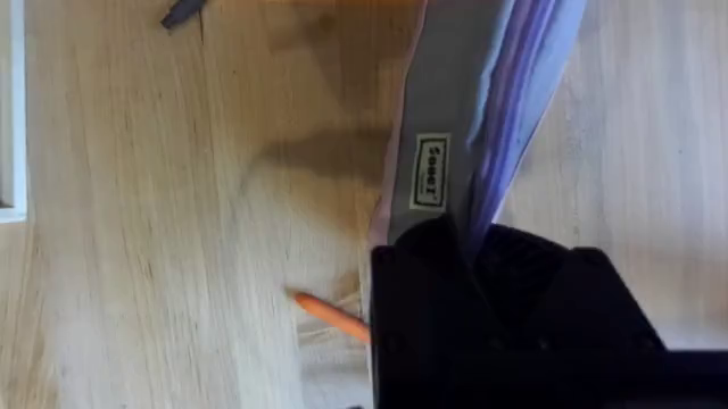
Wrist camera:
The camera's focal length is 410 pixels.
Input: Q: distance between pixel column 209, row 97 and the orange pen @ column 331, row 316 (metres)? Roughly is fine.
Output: approx. 0.17 m
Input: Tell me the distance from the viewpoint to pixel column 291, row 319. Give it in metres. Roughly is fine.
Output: approx. 0.28 m
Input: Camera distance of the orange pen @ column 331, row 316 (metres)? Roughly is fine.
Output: approx. 0.27 m
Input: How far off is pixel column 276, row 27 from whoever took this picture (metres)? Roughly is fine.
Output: approx. 0.27 m
